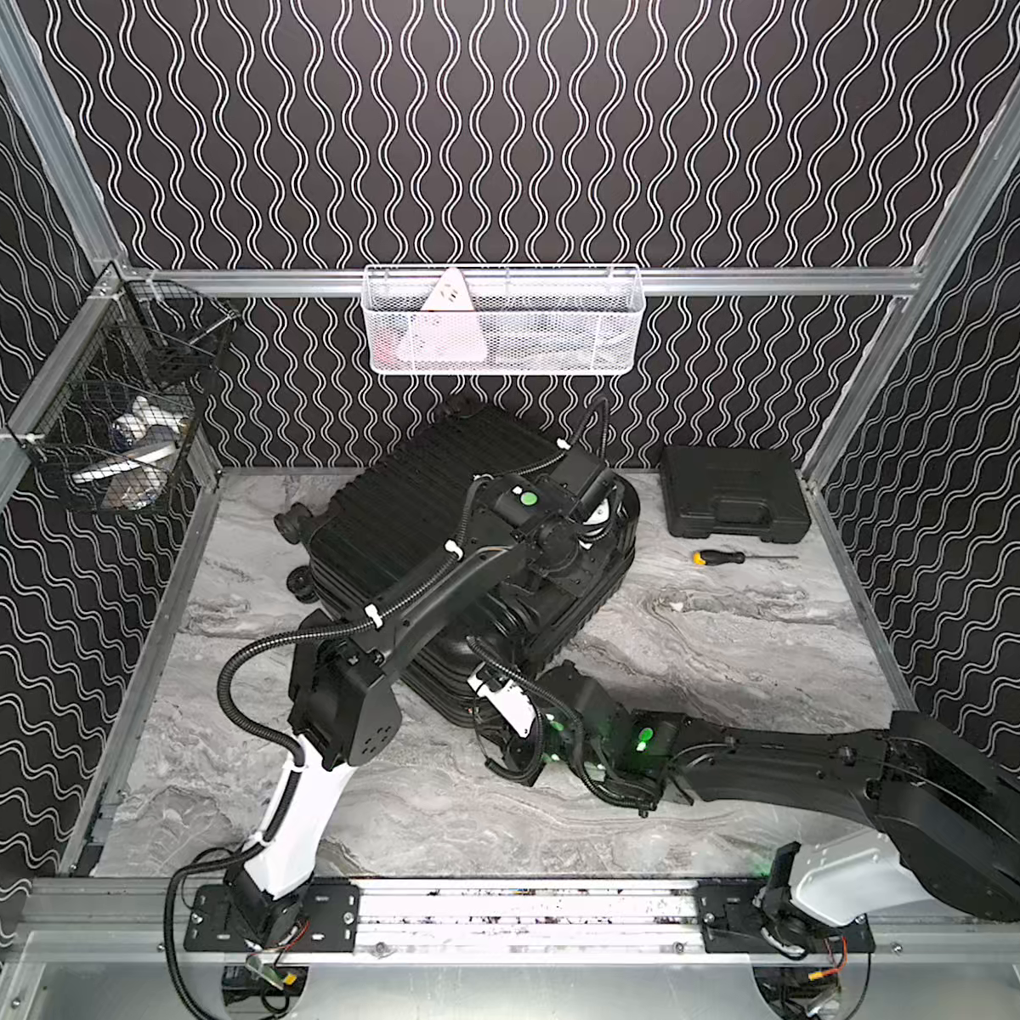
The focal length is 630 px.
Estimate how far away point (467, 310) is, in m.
0.911
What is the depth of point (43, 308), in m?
0.805
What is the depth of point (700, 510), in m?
1.093
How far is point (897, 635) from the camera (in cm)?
102.9
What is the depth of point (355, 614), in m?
0.539
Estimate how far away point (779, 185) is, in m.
0.870
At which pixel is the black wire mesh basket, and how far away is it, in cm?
(116, 427), 85.5 cm
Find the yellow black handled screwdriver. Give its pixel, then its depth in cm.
(703, 557), 107.7 cm
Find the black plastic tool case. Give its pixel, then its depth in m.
(746, 492), 1.126 m
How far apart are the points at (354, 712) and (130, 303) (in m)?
0.770
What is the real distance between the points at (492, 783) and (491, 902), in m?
0.141
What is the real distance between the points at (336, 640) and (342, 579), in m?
0.279
